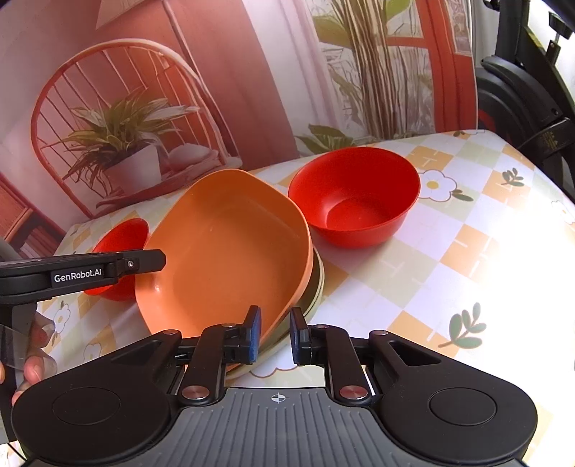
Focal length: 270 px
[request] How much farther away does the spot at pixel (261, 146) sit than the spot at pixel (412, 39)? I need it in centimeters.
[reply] 18.6
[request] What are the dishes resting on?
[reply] They are on a table covered with a pale checked cloth with flowers and leaves.
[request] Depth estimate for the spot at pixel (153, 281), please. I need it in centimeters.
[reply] 19.9
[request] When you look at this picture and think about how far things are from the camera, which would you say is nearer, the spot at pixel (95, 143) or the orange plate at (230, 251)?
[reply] orange plate at (230, 251)
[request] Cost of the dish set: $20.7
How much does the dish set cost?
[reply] $20.7
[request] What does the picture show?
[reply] A black gripper is at an orange dish that is tilted up between red bowls on a patterned tablecloth.
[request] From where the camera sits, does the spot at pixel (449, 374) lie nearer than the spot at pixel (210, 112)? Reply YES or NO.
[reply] YES
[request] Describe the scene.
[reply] An orange dish is tilted up on edge against a pale green dish on a table with a checked, floral cloth, with a red bowl on either side. Behind the table is a backdrop picturing a potted plant on a chair and tall stems. Black gripper parts fill the bottom of the view, and some fingers show at the left edge.
